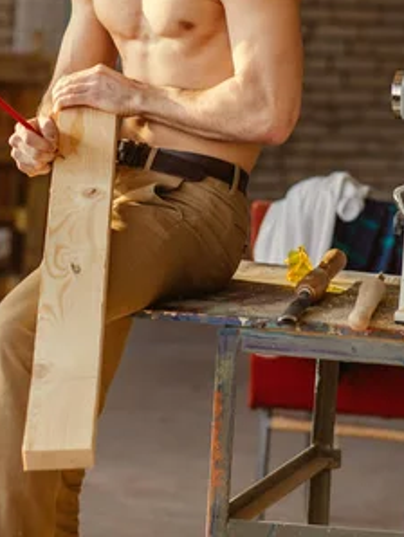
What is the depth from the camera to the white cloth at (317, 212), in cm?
462.1
